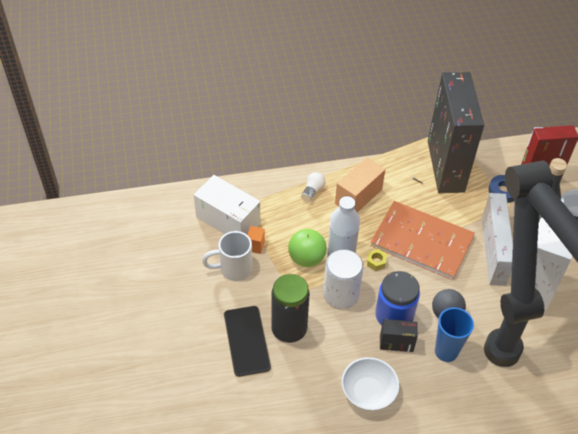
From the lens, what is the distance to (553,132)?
1.775 meters

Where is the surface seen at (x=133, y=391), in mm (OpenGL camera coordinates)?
(-293, -329, -1554)

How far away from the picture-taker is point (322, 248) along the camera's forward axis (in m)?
1.696

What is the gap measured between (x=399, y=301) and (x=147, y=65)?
7.327ft

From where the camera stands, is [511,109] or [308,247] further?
[511,109]

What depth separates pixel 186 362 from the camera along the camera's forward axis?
1593mm

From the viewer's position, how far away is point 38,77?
3.429m

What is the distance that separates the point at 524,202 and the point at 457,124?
1.212 ft

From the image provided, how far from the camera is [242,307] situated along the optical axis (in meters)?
1.663

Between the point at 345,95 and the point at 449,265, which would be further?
the point at 345,95

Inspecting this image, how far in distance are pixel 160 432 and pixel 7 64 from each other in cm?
146.7

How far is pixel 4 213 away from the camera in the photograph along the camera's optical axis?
1.813m

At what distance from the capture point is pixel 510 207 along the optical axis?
1846 mm

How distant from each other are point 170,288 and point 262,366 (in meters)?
0.264

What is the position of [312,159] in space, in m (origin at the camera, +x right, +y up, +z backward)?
(0.090, 0.221, -3.169)

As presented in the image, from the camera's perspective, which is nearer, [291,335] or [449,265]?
[291,335]

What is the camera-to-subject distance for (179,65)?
348.8 cm
